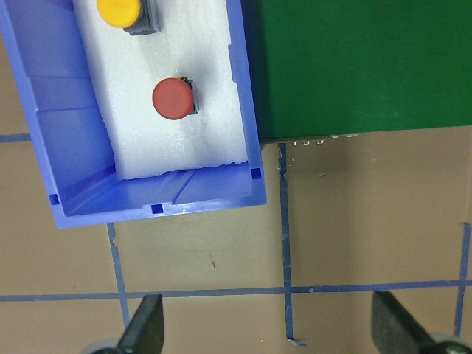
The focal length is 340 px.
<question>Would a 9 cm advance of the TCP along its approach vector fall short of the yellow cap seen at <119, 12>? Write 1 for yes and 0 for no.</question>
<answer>1</answer>
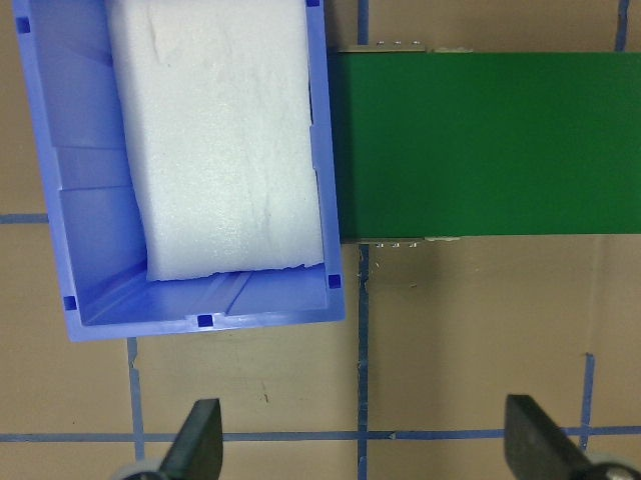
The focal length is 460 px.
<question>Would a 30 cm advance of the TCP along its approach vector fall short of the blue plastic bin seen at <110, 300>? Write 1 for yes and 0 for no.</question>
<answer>0</answer>
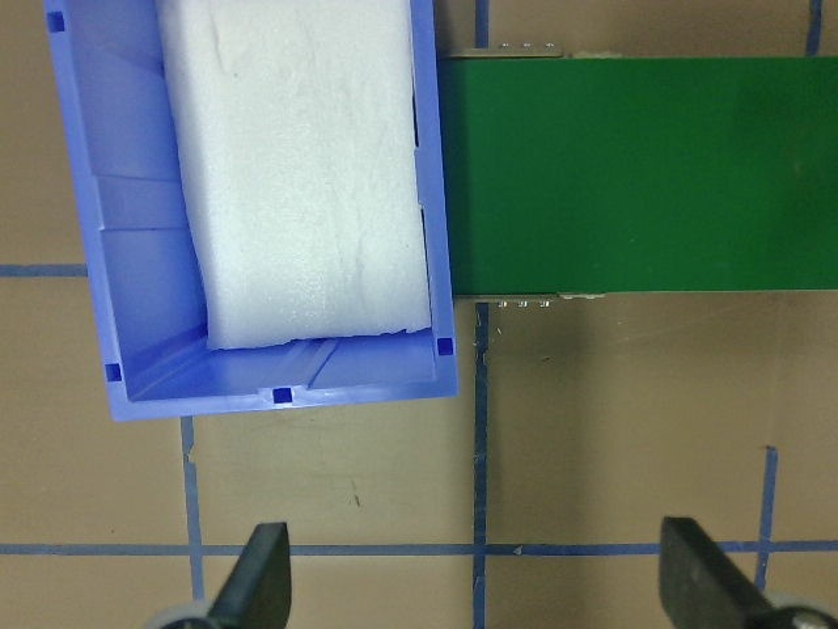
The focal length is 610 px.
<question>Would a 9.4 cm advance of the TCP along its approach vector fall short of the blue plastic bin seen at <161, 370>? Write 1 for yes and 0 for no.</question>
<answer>1</answer>
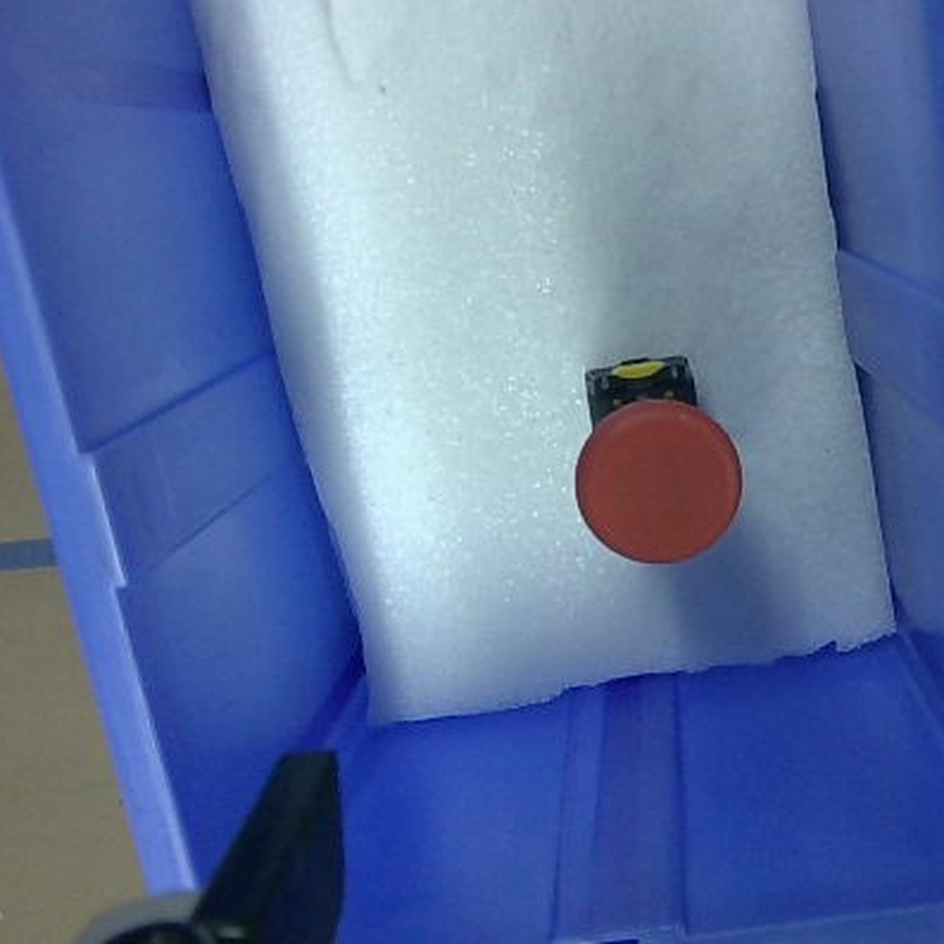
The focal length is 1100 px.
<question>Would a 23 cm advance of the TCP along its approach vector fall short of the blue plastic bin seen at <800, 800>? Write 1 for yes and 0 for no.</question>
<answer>0</answer>
